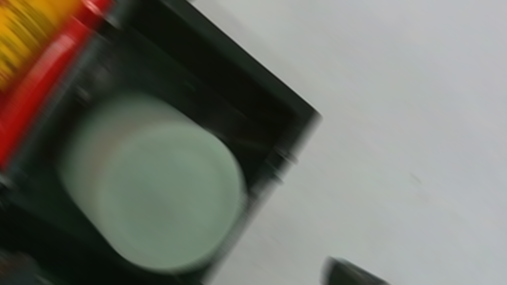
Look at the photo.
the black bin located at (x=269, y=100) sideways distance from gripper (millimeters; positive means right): +47
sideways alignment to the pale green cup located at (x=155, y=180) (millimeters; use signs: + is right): -10
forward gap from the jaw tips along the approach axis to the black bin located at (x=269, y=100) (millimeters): 126
